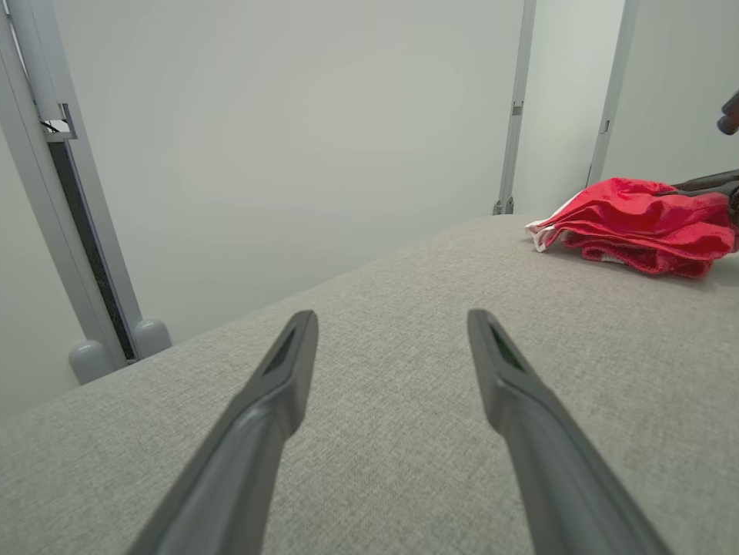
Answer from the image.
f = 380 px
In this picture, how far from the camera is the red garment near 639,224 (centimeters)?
30.3 cm
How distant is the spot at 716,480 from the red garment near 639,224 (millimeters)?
236 mm
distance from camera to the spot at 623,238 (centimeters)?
30.8 cm
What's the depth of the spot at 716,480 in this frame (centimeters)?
12.7 cm
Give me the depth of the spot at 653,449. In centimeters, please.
14.2 cm
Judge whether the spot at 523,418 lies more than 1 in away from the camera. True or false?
true
